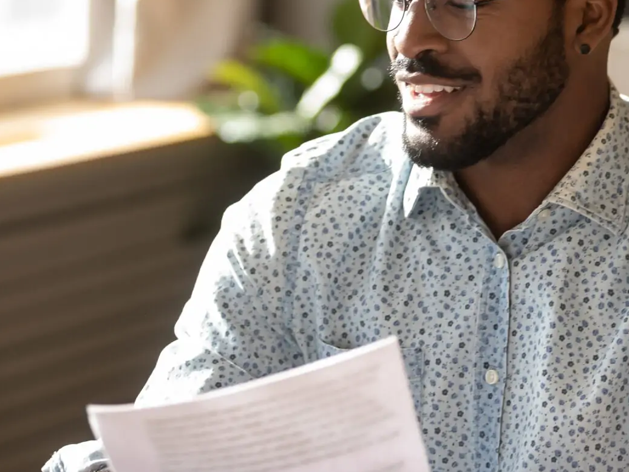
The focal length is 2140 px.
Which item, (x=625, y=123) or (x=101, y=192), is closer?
(x=625, y=123)

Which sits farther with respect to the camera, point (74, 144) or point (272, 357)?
point (74, 144)

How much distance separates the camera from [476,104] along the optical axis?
192 cm

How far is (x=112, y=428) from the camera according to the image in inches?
54.5

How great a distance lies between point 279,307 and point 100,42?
267 centimetres

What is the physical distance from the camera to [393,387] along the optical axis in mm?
1318

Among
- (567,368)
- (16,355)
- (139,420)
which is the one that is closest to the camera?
(139,420)

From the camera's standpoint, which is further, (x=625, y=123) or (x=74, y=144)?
(x=74, y=144)

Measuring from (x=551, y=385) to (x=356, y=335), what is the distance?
205mm

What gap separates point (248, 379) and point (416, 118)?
0.30 metres

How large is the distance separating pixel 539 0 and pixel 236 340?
1.38ft

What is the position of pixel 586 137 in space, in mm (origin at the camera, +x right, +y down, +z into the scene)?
(255, -92, 2017)

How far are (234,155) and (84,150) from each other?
51cm

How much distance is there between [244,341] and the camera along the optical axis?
201cm

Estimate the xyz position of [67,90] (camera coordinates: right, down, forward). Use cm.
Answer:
(-53, -31, 459)

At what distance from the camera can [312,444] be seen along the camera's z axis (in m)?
1.35

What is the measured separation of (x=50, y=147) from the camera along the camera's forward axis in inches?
155

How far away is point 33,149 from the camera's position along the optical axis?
392 centimetres

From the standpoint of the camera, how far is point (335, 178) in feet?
6.77

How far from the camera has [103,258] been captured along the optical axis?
3.98 meters

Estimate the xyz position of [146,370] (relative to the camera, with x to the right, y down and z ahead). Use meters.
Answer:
(-0.33, 0.26, 4.18)

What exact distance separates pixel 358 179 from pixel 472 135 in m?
0.17

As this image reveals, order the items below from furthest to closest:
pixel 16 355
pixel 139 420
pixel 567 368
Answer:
1. pixel 16 355
2. pixel 567 368
3. pixel 139 420
